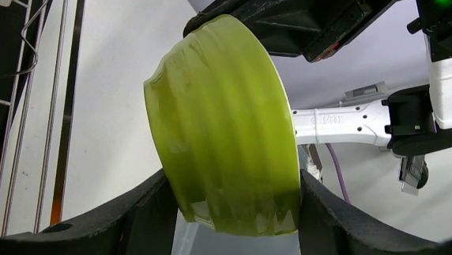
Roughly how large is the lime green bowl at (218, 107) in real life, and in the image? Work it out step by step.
Real size ≈ 9.0 cm
Edge pixels: (200, 27), (245, 234)
Apparent size = √((245 - 200)² + (234 - 27)²) = 212 px
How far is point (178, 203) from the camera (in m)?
0.127
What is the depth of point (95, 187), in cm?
41.0
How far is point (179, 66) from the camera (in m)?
0.119
